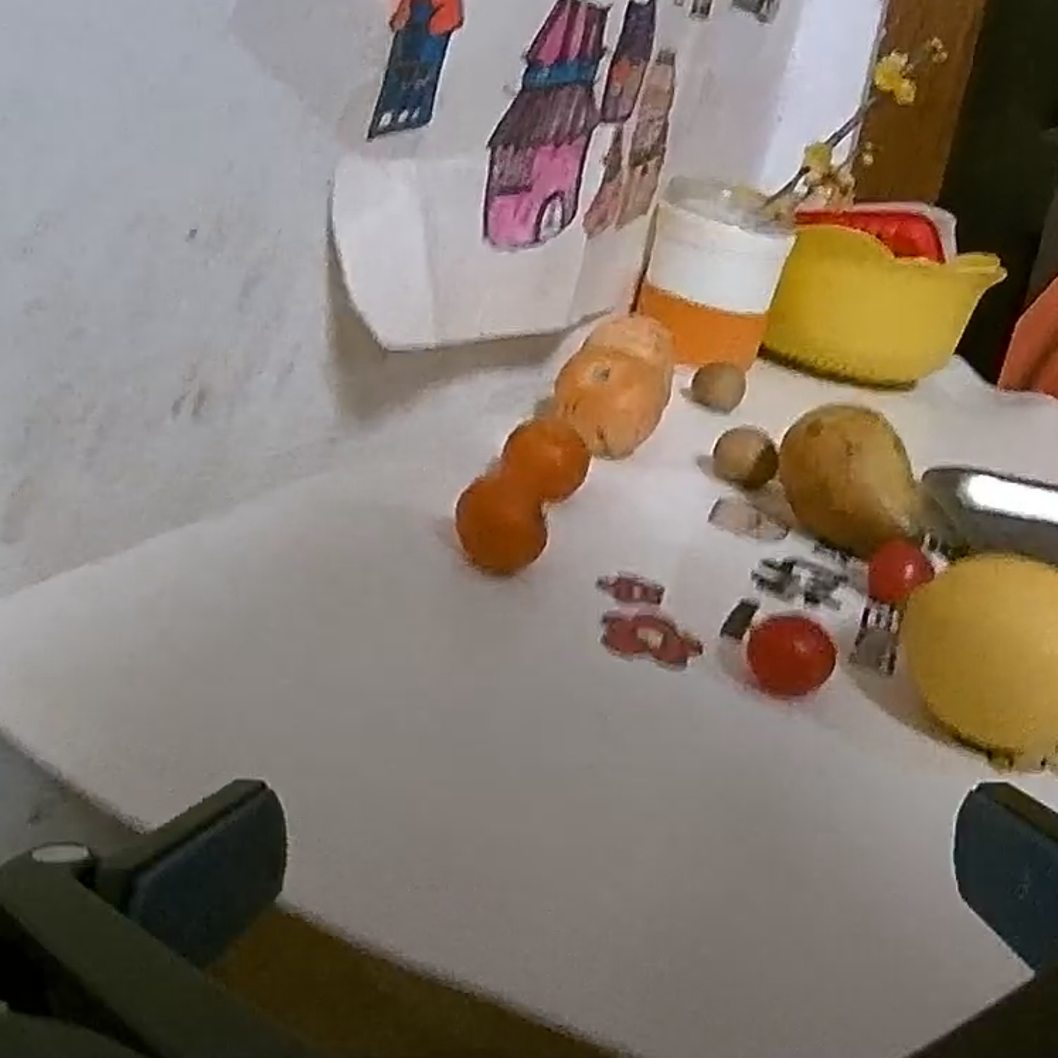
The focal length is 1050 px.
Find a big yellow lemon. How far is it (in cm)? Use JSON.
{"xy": [1007, 650], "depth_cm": 27.4}
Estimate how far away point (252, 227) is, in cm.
29.2
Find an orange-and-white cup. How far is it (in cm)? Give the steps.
Pixel: (717, 259)
Endpoints: (647, 255), (772, 294)
Size in the image = √((772 - 647)² + (294 - 255)²) = 131 px
Real size ≈ 7.7 cm
Depth = focal length × real size / size in the image = 1050 × 7.7 / 131 = 61.7 cm
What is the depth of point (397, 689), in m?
0.254
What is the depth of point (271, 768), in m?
0.213
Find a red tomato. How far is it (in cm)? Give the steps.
Pixel: (788, 650)
Endpoints: (747, 655), (836, 655)
Size in the image = 836 - 747 = 89 px
Real size ≈ 2.6 cm
Depth = focal length × real size / size in the image = 1050 × 2.6 / 89 = 30.7 cm
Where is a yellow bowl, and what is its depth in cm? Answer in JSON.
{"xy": [859, 310], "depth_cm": 65.0}
